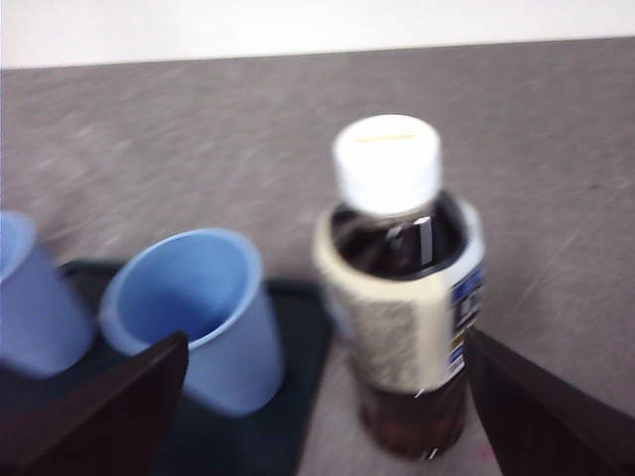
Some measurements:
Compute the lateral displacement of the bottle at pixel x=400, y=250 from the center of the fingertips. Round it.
2 centimetres right to line up with the bottle at pixel x=400, y=250.
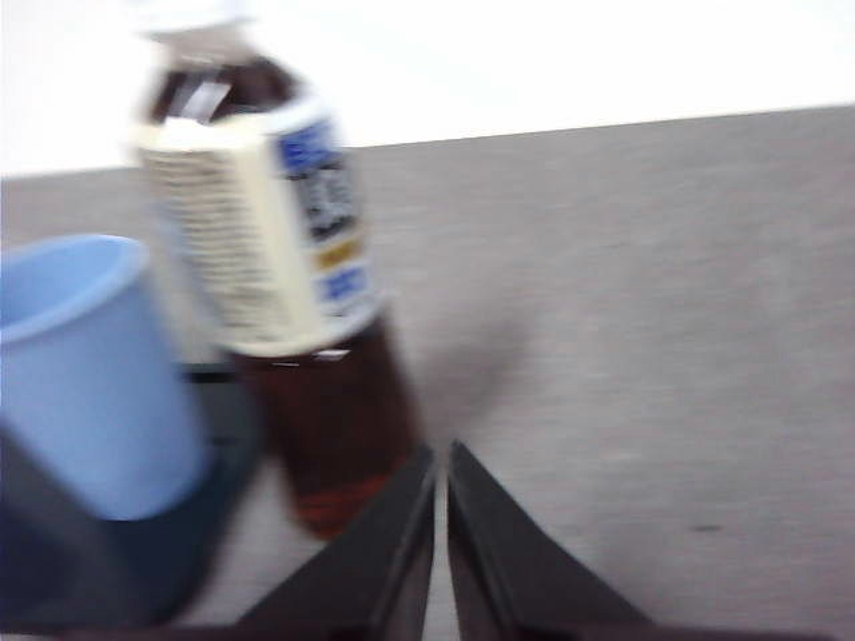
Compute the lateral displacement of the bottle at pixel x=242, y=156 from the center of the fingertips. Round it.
5 centimetres left to line up with the bottle at pixel x=242, y=156.
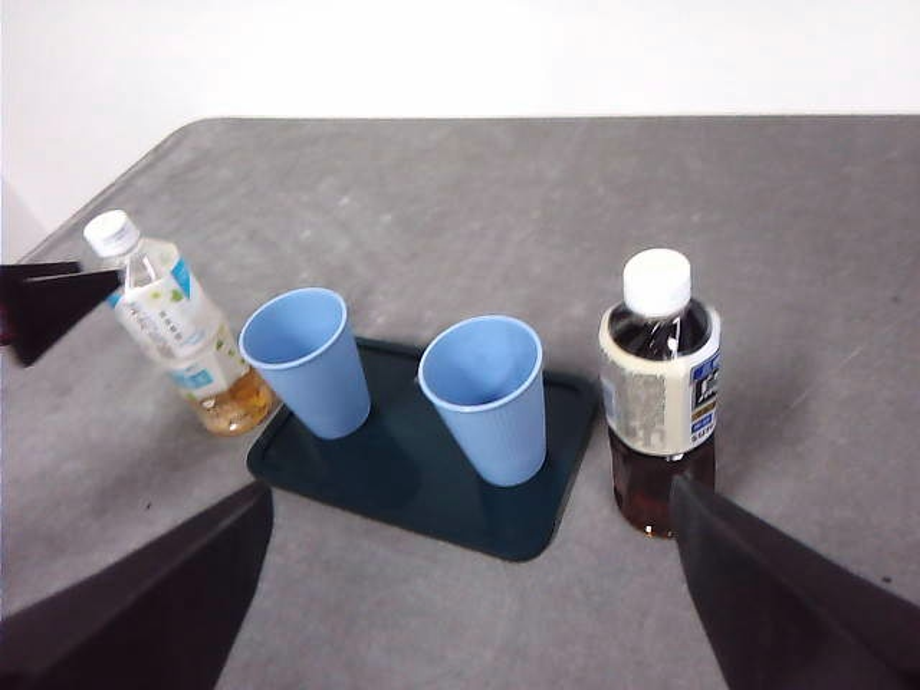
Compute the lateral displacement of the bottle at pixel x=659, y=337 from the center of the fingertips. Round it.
9 centimetres right to line up with the bottle at pixel x=659, y=337.
